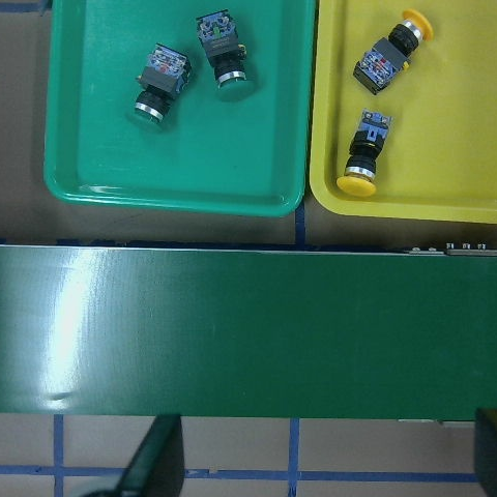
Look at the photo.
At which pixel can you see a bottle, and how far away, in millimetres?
I can't find the bottle in this picture.
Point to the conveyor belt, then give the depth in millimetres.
(69, 310), 430 millimetres
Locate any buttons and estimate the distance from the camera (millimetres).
(367, 154), 455 millimetres
